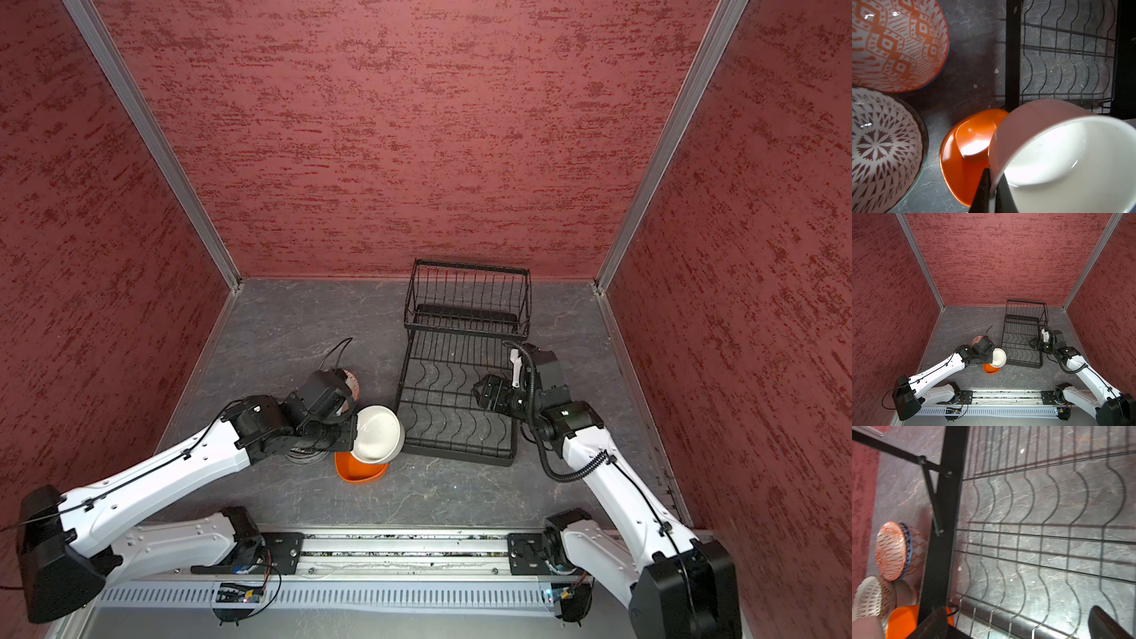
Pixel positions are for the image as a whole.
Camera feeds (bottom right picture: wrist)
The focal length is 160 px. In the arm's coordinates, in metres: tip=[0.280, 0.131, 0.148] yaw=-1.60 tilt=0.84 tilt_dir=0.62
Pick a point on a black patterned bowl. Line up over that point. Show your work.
Black patterned bowl: pixel (868, 599)
Where the gripper would land: (1073, 582)
Error right in the picture ≈ -0.439 m
Error up in the picture ≈ -0.058 m
Picture right, in the arm's axes = (cos(yaw), sin(yaw)) = (cos(-1.60), sin(-1.60)) = (-0.029, -1.000)
Picture up, in the arm's axes = (-sin(yaw), cos(yaw)) = (1.000, -0.029)
Move = error right × picture right + error up × picture up = -0.439 × (-0.029, -1.000) + (-0.058) × (1.000, -0.029) = (-0.045, 0.441) m
Goal = tip + move = (0.280, 0.131) + (-0.045, 0.441) = (0.235, 0.572) m
Length of the move = √((-0.045)² + 0.441²) = 0.443 m
Already lined up (within 0.02 m)? 0.443 ≥ 0.02, so no
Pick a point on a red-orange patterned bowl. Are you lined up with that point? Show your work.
Red-orange patterned bowl: pixel (892, 550)
Where the gripper would land: (1073, 582)
Error right in the picture ≈ -0.400 m
Error up in the picture ≈ 0.043 m
Picture right, in the arm's axes = (cos(yaw), sin(yaw)) = (cos(-1.60), sin(-1.60)) = (-0.029, -1.000)
Picture up, in the arm's axes = (-sin(yaw), cos(yaw)) = (1.000, -0.029)
Move = error right × picture right + error up × picture up = -0.400 × (-0.029, -1.000) + 0.043 × (1.000, -0.029) = (0.055, 0.399) m
Goal = tip + move = (0.280, 0.131) + (0.055, 0.399) = (0.335, 0.530) m
Length of the move = √(0.055² + 0.399²) = 0.403 m
Lined up (within 0.02 m)? 0.403 ≥ 0.02, so no
